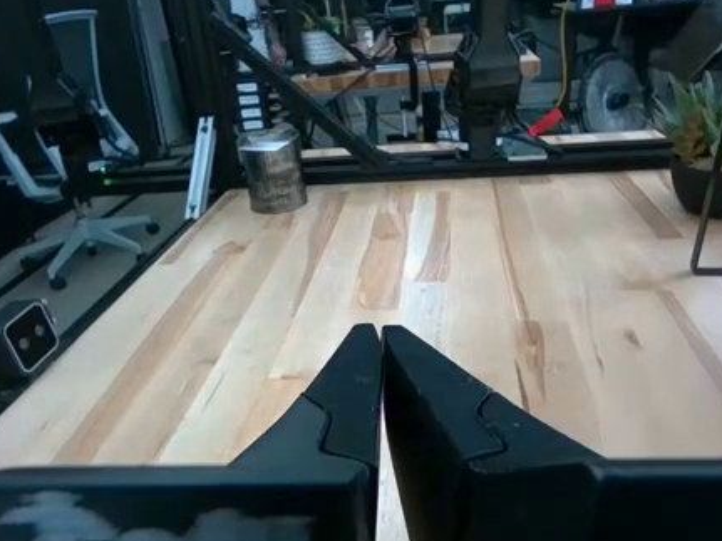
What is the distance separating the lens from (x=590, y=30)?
12.267 feet

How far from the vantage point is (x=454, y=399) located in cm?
7.4

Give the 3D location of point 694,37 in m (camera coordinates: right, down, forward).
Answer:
(0.173, -0.121, 0.285)

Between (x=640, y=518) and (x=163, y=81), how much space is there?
13.509 ft

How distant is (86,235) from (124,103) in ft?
3.796

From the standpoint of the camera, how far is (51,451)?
345 millimetres

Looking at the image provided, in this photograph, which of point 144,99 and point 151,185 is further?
point 144,99

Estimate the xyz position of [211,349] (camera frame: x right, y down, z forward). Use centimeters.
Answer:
(-12.0, 6.3, 43.4)

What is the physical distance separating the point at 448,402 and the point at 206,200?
69.5 cm

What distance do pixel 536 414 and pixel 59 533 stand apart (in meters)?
0.343

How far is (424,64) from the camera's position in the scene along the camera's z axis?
168.5 centimetres

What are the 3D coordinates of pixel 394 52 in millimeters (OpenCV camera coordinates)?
(111, -726, 1802)

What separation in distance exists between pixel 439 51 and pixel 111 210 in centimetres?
225.3

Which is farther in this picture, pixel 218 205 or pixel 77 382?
pixel 218 205

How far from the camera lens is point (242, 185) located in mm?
788

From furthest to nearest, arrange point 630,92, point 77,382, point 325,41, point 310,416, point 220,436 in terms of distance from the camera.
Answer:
point 630,92 → point 325,41 → point 77,382 → point 220,436 → point 310,416

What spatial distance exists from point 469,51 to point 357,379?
2.171 feet

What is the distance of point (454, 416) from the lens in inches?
2.75

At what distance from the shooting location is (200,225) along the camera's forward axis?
0.675 meters

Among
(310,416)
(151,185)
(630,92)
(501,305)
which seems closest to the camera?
(310,416)

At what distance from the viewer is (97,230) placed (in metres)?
2.752

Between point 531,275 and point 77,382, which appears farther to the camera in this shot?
point 531,275

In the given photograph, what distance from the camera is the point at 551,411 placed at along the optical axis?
0.344 m
